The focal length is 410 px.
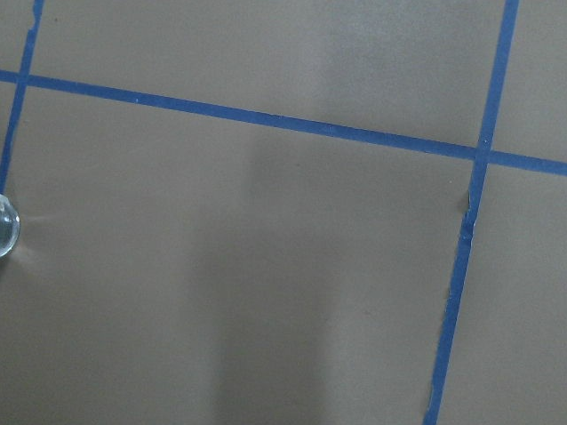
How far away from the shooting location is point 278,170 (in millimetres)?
337

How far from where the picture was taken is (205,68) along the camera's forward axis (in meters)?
0.348

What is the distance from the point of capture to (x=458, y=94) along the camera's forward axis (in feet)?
1.052

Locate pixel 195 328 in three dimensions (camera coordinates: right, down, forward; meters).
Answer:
(-0.073, 0.096, 0.342)

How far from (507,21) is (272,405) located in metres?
0.355

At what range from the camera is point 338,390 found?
326 millimetres

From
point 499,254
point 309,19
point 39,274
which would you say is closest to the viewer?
point 499,254

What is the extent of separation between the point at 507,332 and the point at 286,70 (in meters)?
0.269

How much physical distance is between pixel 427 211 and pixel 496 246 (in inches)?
2.26

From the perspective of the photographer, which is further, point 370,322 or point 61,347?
point 61,347

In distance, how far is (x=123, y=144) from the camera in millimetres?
355

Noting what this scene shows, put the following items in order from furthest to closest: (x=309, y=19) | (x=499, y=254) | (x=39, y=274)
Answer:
(x=39, y=274)
(x=309, y=19)
(x=499, y=254)

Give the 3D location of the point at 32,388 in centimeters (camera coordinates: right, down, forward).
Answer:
(-22.0, 15.5, 35.9)

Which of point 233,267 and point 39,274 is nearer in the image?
point 233,267

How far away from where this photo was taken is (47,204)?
0.362 m

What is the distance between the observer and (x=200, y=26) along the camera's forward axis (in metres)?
0.349

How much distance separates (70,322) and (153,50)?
0.246m

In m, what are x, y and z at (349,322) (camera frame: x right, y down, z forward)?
(0.053, 0.087, 0.326)

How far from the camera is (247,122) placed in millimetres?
341

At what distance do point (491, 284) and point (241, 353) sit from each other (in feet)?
0.668

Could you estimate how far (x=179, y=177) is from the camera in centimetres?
34.8

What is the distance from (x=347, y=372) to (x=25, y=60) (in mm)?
390

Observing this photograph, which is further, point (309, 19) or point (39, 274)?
point (39, 274)
